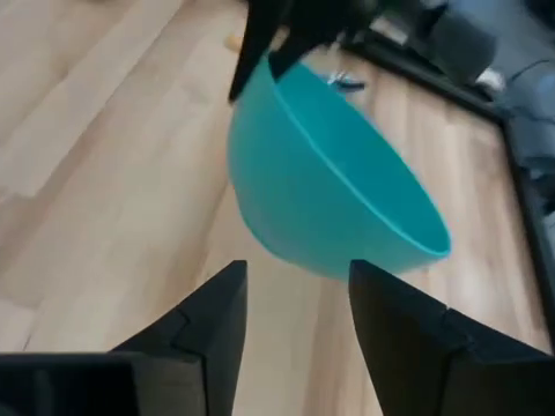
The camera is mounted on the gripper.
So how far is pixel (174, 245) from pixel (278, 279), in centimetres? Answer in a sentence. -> The segment joining pixel (174, 245) and pixel (278, 279) has a length of 9.5 cm.
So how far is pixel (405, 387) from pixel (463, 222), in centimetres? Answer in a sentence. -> The segment joining pixel (405, 387) and pixel (463, 222) has a length of 44.9 cm.
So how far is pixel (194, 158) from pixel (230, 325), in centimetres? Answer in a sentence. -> The segment joining pixel (194, 158) and pixel (230, 325) has a length of 31.0 cm.
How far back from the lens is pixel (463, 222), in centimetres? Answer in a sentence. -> From the viewpoint of this photo, pixel (463, 222) is 47.3 cm away.
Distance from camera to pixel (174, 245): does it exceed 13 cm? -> Yes
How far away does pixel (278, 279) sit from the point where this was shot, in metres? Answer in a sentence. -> The distance from the camera to pixel (278, 279) is 0.334 m.
